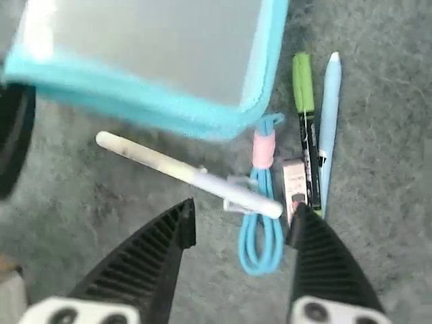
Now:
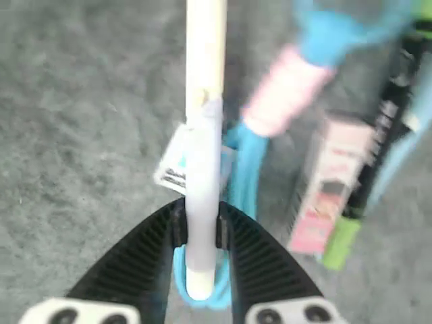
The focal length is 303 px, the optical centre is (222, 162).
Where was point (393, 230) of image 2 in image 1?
[351, 211]
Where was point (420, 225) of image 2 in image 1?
[365, 204]
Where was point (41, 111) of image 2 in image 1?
[148, 202]
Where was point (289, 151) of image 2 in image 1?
[272, 185]
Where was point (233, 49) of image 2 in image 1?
[228, 148]
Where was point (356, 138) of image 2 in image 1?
[299, 169]
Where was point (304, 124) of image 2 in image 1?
[275, 170]
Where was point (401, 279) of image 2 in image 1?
[373, 241]
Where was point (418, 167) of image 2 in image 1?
[345, 173]
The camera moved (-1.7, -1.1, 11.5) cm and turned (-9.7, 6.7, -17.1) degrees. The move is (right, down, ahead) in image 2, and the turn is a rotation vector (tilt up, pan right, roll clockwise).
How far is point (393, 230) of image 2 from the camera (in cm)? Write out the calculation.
Same point in image 1: (351, 211)
Lens distortion: small
With the camera's turn undone = (351, 211) rotated by (9.7, -6.7, 17.1) degrees = (298, 188)
Disparity in x = 298 - 393 = -95 px
Pixels from centre = 298 - 222 = 76 px
Depth = (focal length * move right - pixels from centre * move ahead) / disparity = (303 * (-1.7) - 76 * 11.5) / (-95) = (-515.1 - 874) / (-95) = -1389.1 / (-95) = 14.6 cm
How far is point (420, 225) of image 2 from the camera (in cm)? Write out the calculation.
Same point in image 1: (365, 204)
Lens distortion: small
With the camera's turn undone = (365, 204) rotated by (9.7, -6.7, 17.1) degrees = (312, 185)
Disparity in x = 312 - 420 = -108 px
Pixels from centre = 312 - 222 = 90 px
Depth = (focal length * move right - pixels from centre * move ahead) / disparity = (303 * (-1.7) - 90 * 11.5) / (-108) = (-515.1 - 1035) / (-108) = -1550.1 / (-108) = 14.4 cm
